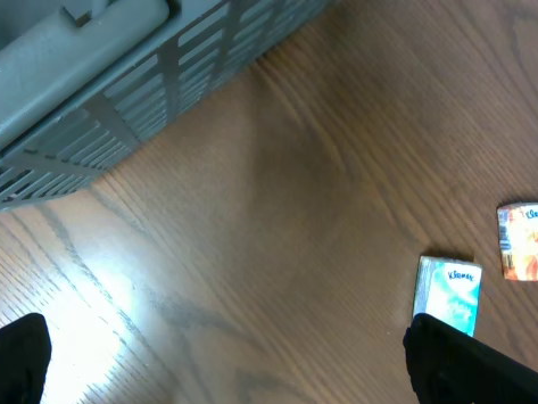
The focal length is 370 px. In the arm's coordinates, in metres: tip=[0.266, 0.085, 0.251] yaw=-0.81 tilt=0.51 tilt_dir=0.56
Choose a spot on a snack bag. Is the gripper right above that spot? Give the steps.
Snack bag: pixel (531, 221)
Spot straight below the gripper: (192, 252)
Offset right in the picture ≈ 0.326 m
Offset up in the picture ≈ 0.033 m
Picture right, in the arm's axes = (cos(yaw), sin(yaw)) = (cos(-0.81), sin(-0.81)) = (0.689, -0.724)
Picture up, in the arm's axes = (-sin(yaw), cos(yaw)) = (0.724, 0.689)
Move = offset right × picture right + offset up × picture up = 0.326 × (0.689, -0.724) + 0.033 × (0.724, 0.689) = (0.249, -0.213) m
Goal = tip + move = (0.266, 0.085) + (0.249, -0.213) = (0.515, -0.128) m
Distance to move = √(0.249² + (-0.213)²) = 0.328 m
Lined up (within 0.02 m)? 0.328 ≥ 0.02, so no
